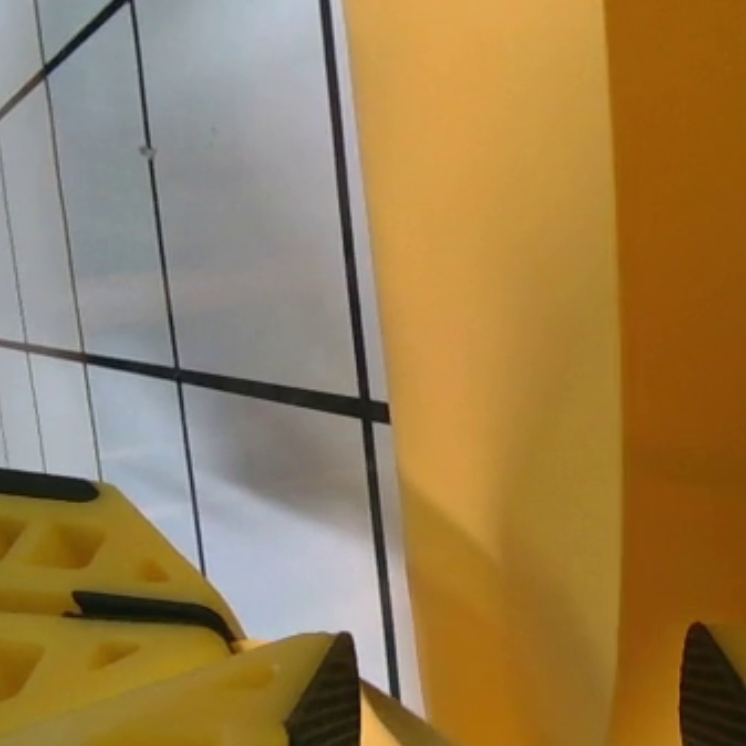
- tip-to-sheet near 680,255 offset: 1.7cm right; 3.9cm up; 2.2cm forward
